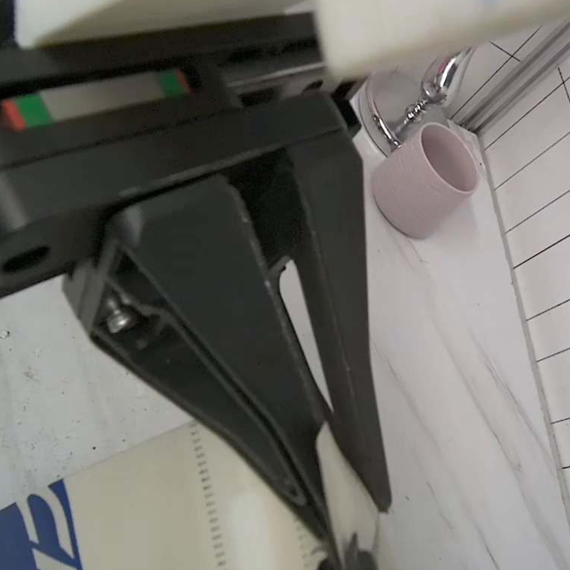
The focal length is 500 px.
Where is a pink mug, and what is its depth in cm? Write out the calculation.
Pixel: (426, 179)
Endpoints: (385, 218), (465, 142)
Size in pixels = √((465 − 385)² + (218 − 142)²) = 110 px
Physical size ≈ 12.7 cm
Distance from the camera = focal length × physical size ÷ size in pixels = 500 × 12.7 ÷ 110 = 57.7 cm
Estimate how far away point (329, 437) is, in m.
0.112
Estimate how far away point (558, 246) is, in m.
0.683
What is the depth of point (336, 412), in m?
0.120
